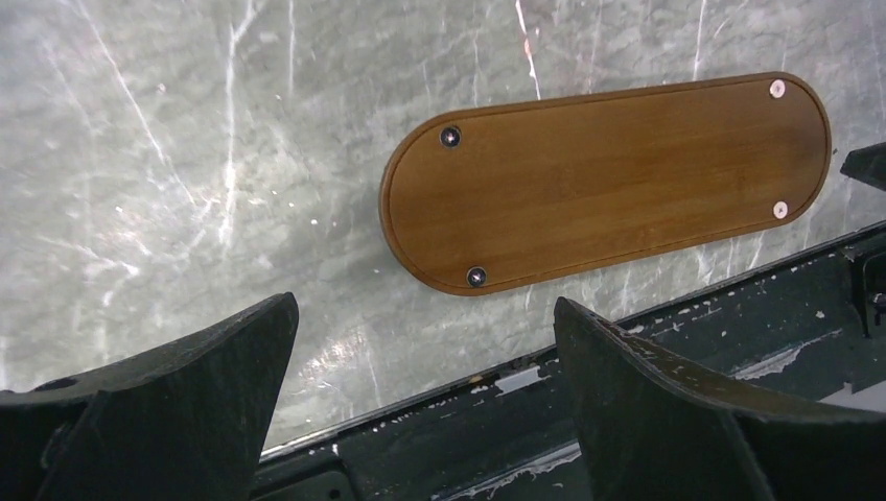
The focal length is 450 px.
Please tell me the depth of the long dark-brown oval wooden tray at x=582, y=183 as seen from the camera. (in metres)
0.260 metres
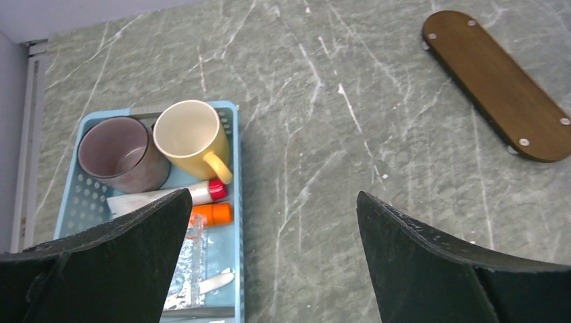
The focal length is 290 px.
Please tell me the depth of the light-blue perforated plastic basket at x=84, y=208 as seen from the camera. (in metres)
0.369 metres
